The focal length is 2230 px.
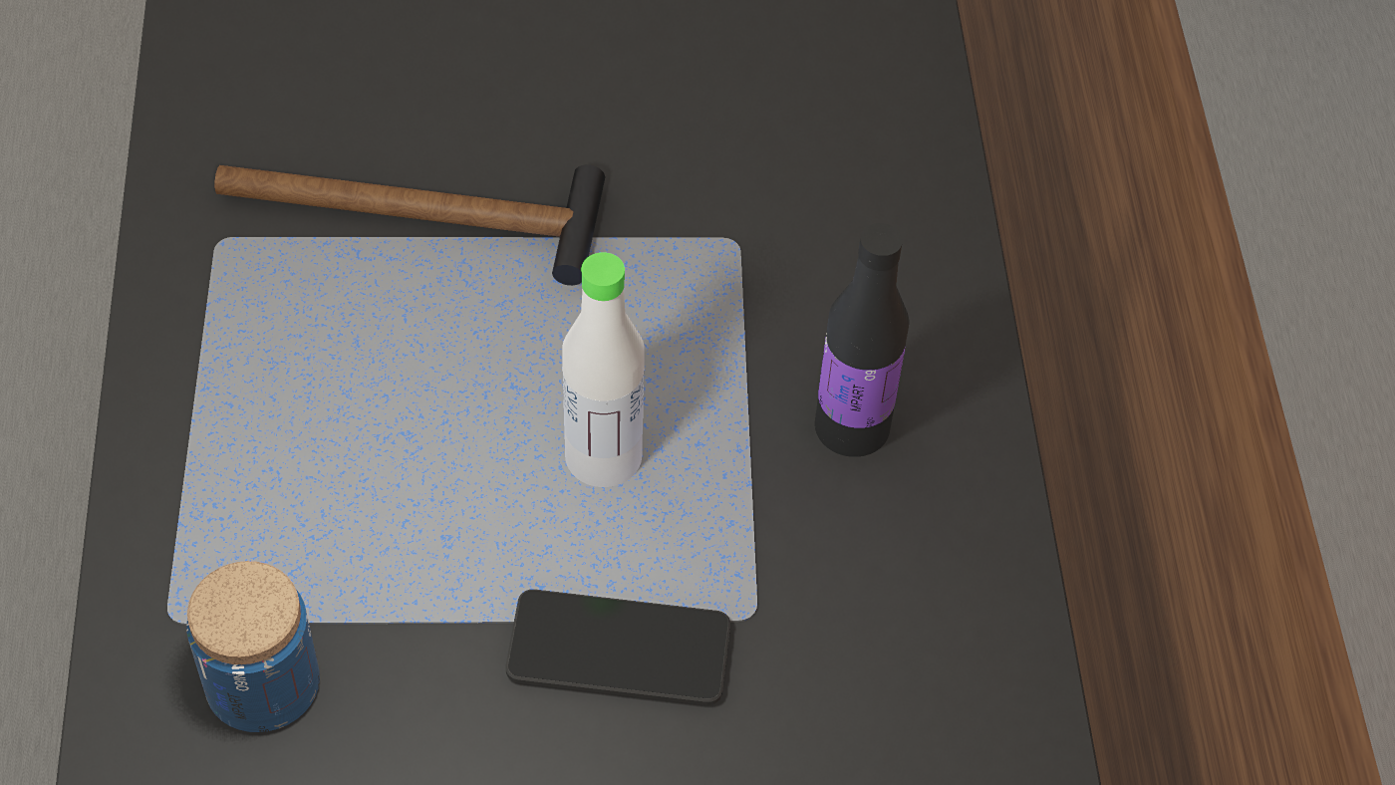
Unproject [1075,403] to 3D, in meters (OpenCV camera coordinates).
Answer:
(0.358, 0.011, 2.106)

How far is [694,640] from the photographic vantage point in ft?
5.368

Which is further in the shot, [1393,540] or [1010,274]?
[1393,540]

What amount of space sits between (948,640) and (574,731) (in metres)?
0.286

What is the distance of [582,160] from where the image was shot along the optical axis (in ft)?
6.299

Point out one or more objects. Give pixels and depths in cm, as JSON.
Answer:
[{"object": "jar", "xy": [252, 647], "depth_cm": 150.5}, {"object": "hammer", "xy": [439, 206], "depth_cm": 185.1}]

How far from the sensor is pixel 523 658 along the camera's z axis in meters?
1.622

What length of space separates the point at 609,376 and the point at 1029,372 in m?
0.809

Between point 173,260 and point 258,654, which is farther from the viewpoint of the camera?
point 173,260

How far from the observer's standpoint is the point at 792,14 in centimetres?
203.2

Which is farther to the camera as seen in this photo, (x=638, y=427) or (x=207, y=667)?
(x=638, y=427)

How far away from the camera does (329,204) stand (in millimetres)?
1861

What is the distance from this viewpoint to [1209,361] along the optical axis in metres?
1.672

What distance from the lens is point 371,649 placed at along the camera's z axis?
1.635 m

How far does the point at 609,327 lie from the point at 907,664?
1.098 feet

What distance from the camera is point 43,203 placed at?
2.825 metres

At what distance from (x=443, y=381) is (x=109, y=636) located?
0.329 meters

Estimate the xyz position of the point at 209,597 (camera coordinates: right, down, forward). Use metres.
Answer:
(-0.334, 0.140, 1.527)
